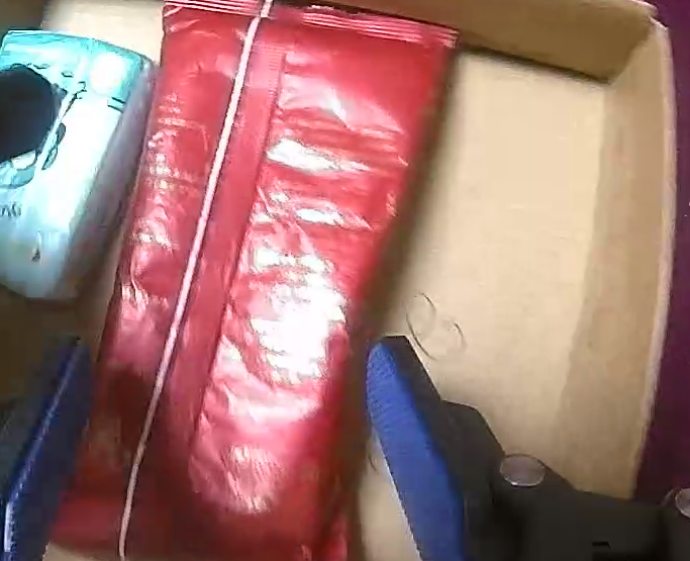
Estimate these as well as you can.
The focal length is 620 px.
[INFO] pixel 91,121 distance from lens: 0.155 meters
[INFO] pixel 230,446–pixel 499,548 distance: 0.085 meters
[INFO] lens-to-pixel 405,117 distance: 0.153 meters
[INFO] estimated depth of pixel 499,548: 0.073 meters
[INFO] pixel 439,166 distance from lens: 0.171 meters
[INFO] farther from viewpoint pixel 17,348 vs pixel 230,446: pixel 17,348
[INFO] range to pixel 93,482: 0.143 meters
